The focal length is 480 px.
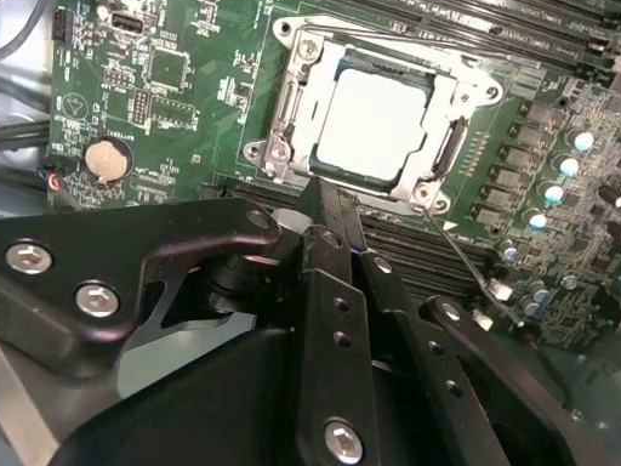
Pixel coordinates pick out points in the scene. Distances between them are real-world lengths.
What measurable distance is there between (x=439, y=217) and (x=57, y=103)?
192mm

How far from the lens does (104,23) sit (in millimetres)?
203

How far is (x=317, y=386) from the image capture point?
72 millimetres

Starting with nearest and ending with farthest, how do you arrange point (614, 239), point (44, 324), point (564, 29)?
point (44, 324), point (564, 29), point (614, 239)

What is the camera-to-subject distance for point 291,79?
207 mm

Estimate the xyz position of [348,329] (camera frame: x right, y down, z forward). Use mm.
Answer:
(7, 18, 89)

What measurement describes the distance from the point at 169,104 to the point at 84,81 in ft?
0.130

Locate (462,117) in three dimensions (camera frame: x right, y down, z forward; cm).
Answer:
(6.7, -5.1, 21.4)

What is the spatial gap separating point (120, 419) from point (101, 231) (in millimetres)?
36

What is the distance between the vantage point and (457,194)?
23.6 cm

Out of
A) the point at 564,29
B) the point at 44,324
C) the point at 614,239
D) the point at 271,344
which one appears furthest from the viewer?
the point at 614,239

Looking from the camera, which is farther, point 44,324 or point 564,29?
point 564,29

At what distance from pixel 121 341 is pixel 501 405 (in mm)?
79

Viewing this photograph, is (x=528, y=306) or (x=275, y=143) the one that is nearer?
(x=275, y=143)

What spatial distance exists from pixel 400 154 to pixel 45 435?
7.30 inches

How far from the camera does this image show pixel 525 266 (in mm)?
254

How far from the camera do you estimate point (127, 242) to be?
0.279ft

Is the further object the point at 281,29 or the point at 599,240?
the point at 599,240

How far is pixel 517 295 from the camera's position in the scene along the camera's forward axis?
263 millimetres

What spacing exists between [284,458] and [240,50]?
0.182m

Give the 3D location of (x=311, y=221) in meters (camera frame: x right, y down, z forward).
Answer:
(0.000, -0.003, 0.143)

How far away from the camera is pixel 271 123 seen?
0.219 metres

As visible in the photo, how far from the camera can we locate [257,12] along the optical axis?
200 mm
